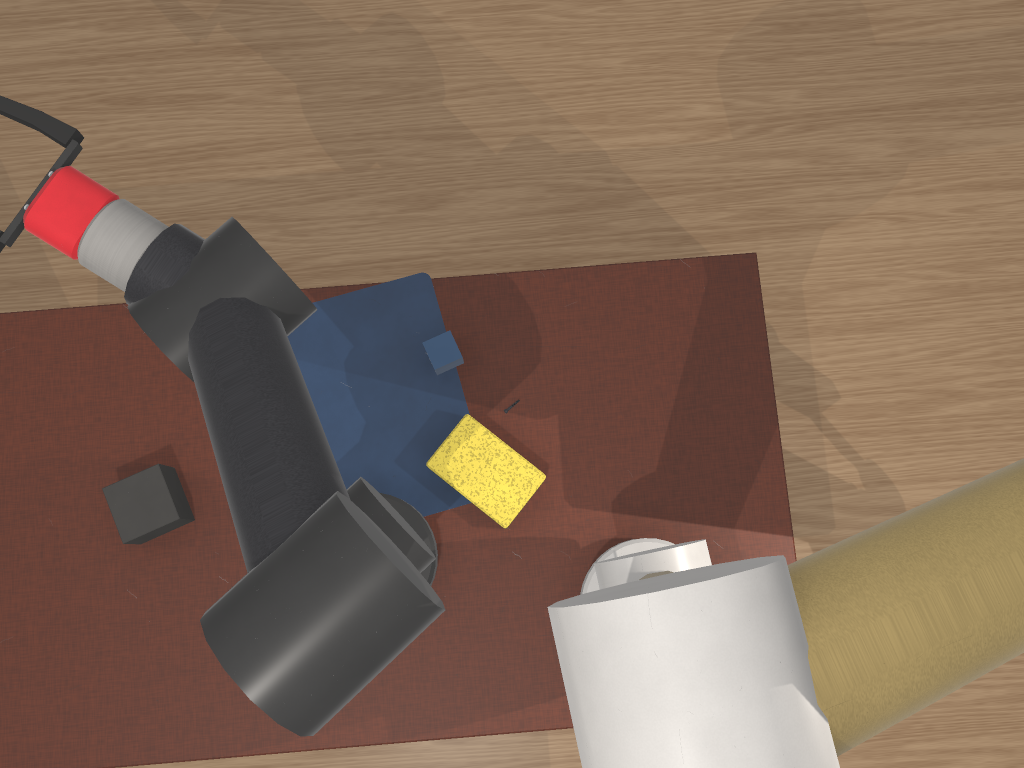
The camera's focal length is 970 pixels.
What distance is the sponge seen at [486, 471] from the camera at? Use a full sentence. The camera is separated from the sponge seen at [486, 471] by 104.2 centimeters.
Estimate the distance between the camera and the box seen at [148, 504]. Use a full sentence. The z-distance from the camera to the box seen at [148, 504] is 101.4 centimeters.
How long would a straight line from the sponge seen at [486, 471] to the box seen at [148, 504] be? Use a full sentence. The distance of the sponge seen at [486, 471] from the box seen at [148, 504] is about 35.6 centimeters.
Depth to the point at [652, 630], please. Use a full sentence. The point at [652, 630] appears at a camera distance of 38.4 centimeters.
